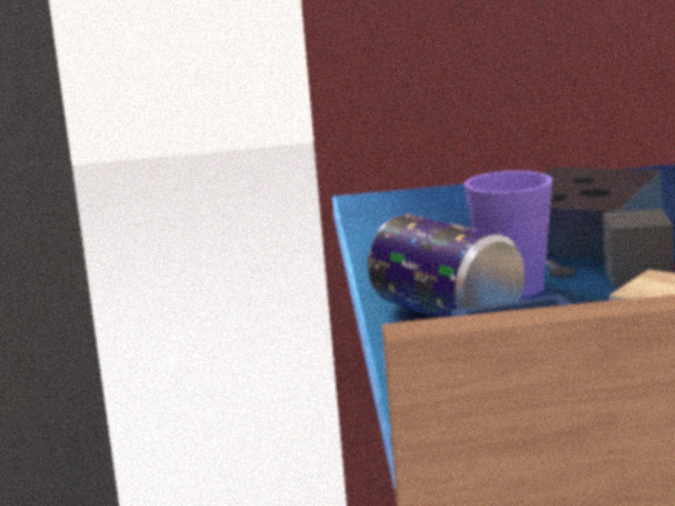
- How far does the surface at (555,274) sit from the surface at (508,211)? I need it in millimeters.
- 100 mm
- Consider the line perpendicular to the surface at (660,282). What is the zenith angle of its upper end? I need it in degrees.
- 0 degrees
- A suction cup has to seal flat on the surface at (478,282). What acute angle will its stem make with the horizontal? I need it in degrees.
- 0 degrees
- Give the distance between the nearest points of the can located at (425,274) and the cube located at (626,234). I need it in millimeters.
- 95 mm
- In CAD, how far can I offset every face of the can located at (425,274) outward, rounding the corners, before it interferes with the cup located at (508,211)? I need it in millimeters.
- 12 mm
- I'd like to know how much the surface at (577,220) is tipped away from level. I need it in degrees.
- 90 degrees
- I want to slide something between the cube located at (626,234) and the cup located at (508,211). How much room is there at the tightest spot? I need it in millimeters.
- 50 mm
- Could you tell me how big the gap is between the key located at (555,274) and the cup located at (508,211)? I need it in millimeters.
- 16 mm
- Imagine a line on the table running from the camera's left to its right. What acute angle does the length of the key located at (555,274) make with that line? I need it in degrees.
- 73 degrees
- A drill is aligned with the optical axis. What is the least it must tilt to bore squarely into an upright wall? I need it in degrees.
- 17 degrees
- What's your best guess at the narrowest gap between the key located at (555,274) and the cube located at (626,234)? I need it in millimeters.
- 28 mm
